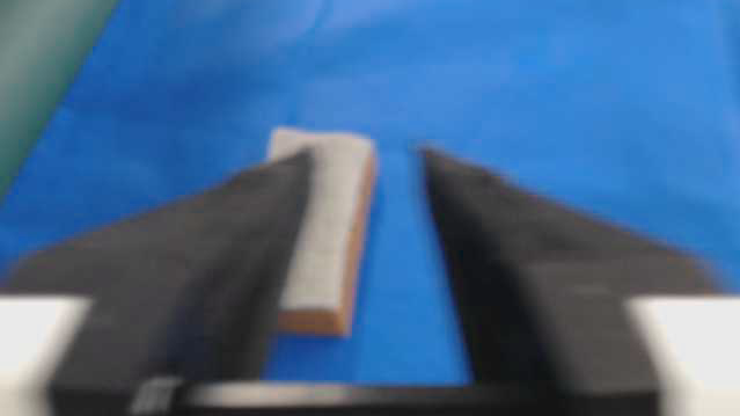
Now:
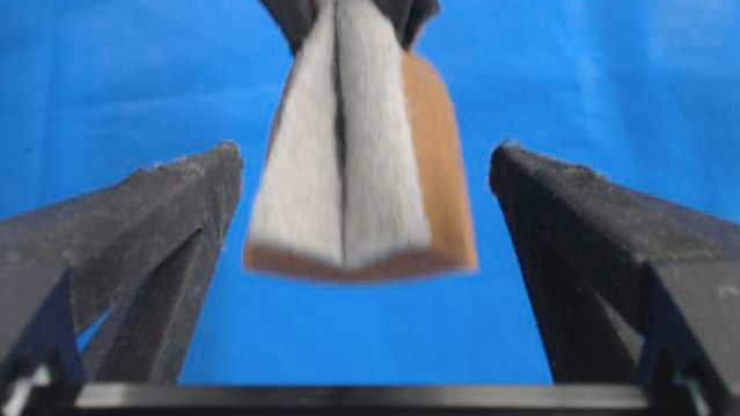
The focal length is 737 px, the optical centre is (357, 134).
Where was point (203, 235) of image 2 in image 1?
on the gripper
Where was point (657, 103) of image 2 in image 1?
out of view
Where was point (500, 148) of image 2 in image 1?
on the gripper
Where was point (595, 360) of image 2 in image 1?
on the gripper
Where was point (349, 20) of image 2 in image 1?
moved
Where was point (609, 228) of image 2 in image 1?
on the gripper
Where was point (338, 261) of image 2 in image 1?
moved
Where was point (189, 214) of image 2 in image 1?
on the gripper
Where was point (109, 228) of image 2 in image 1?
on the gripper
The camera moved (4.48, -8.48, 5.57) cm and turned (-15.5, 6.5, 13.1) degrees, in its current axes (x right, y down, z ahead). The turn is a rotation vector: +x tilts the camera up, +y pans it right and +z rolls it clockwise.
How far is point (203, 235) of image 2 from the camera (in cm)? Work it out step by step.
Match in image 1: it moves with the camera, so can't triangulate
Depth ≈ 14.4 cm
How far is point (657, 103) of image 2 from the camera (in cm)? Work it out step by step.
Match in image 1: out of view, so can't triangulate
Depth ≈ 32.1 cm
